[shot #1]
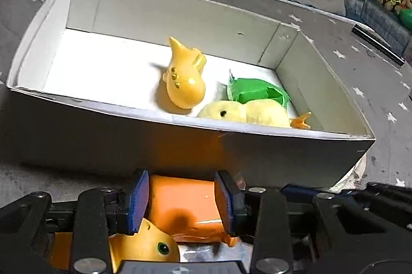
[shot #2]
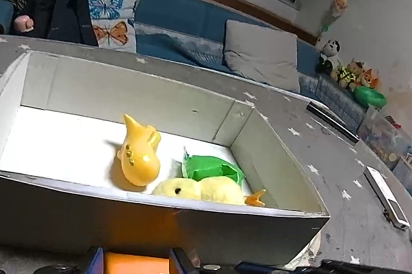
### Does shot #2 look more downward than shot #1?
no

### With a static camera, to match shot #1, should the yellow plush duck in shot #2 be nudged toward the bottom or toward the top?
toward the top

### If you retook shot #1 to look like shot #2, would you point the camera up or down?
up

